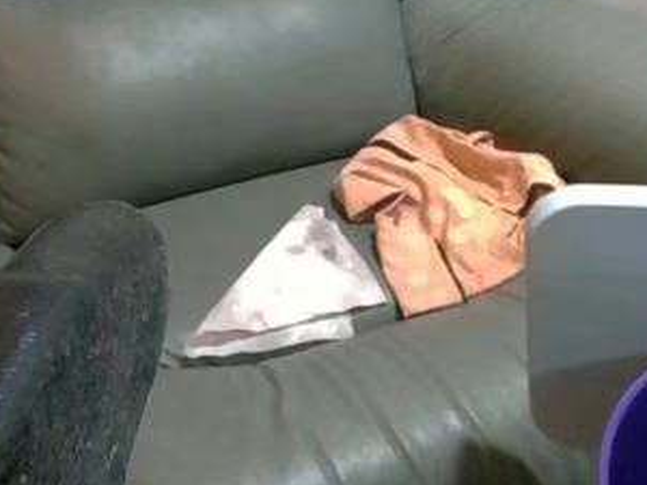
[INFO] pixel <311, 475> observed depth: 61.8cm
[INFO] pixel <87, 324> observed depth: 7.5cm
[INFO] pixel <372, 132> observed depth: 107.4cm
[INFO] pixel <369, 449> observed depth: 63.6cm
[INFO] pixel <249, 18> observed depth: 99.7cm
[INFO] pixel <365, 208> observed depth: 89.7cm
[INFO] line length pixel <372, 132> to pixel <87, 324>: 101.2cm
